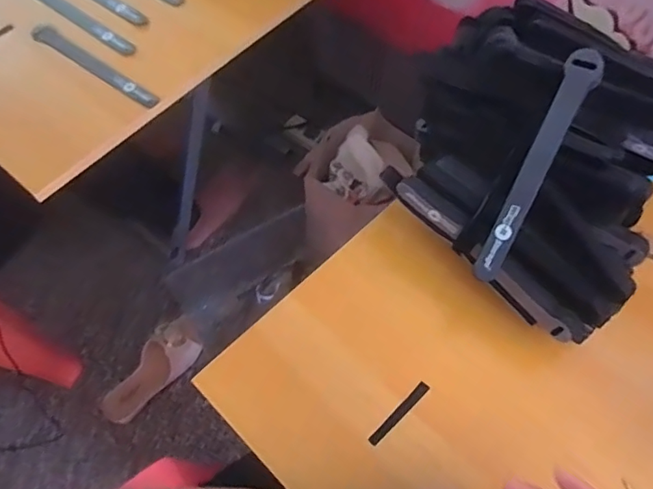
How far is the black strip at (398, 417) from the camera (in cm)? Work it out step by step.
Endpoints: (426, 384), (370, 444)
Real size ≈ 7.5 cm
Size in pixels = √((426 − 370)² + (444 − 384)²) = 82 px
Focal length ≈ 520 px
Depth = focal length × real size / size in pixels = 520 × 7.5 / 82 = 47.6 cm
